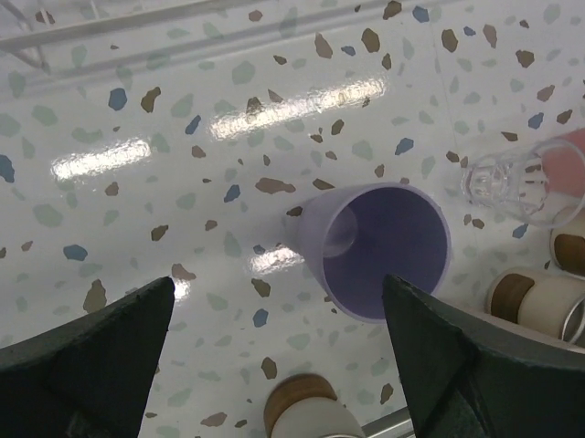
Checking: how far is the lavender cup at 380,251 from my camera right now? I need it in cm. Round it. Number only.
26
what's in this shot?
Gripper fingers reach toward cups lying on their sides on a speckled terrazzo-look surface.
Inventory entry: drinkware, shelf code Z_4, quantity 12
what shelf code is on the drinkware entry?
The shelf code is Z_4.
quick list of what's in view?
lavender cup, clear glass, cream-and-brown cups, dark gripper fingers
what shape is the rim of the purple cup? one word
round
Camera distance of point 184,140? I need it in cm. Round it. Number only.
26
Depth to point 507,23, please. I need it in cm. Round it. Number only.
31
